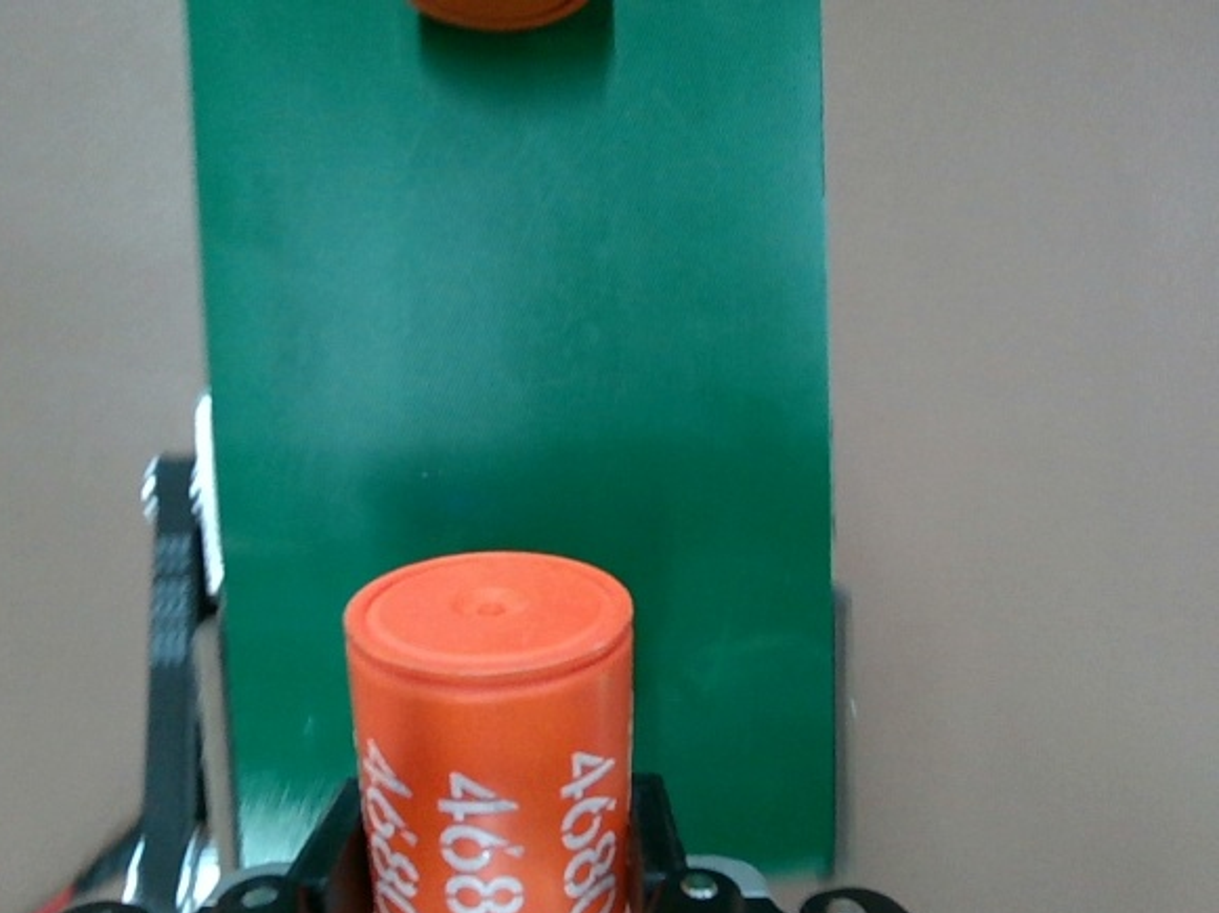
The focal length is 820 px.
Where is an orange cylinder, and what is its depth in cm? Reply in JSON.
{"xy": [489, 660], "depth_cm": 10.7}
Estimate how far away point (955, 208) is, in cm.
27.0
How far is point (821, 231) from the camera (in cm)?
19.6
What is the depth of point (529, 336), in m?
0.194
